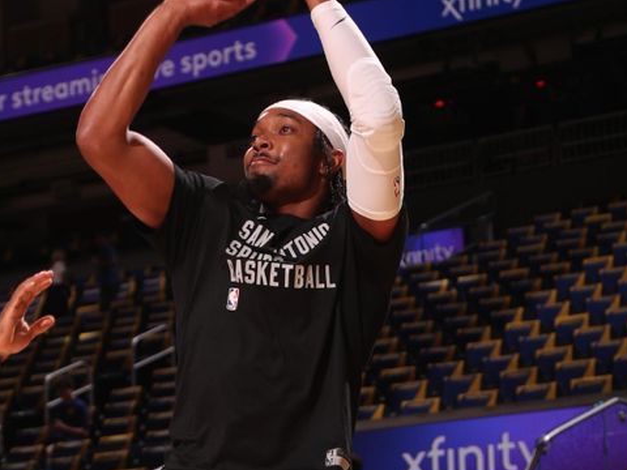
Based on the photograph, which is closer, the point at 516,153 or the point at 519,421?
the point at 519,421

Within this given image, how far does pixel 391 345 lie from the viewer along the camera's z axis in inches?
660

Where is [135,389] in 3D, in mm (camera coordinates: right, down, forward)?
(-1978, 1717, 17908)

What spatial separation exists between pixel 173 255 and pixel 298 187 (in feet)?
0.97

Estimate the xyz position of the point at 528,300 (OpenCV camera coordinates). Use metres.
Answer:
(2.18, 0.67, 16.54)

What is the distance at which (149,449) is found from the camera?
15435mm

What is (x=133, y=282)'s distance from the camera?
21481 millimetres

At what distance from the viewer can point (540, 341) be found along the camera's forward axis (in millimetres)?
15149

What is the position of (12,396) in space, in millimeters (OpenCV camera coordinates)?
(-3543, 1898, 18956)

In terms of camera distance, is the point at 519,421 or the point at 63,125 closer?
the point at 519,421

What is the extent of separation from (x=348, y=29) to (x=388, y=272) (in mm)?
523

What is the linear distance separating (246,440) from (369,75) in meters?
0.80

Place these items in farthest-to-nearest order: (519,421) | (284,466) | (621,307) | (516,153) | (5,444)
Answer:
(516,153), (5,444), (621,307), (519,421), (284,466)

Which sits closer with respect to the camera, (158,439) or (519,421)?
(519,421)

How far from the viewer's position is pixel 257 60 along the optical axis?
20.3 meters

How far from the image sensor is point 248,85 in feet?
71.1

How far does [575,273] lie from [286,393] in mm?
13885

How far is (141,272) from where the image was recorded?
2259 cm

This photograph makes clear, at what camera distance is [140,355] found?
19.0 metres

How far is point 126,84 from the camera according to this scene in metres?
3.26

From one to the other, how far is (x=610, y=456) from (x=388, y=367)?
4.84 meters

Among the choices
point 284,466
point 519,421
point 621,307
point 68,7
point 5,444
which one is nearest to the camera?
point 284,466

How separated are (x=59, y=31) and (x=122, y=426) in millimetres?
10115
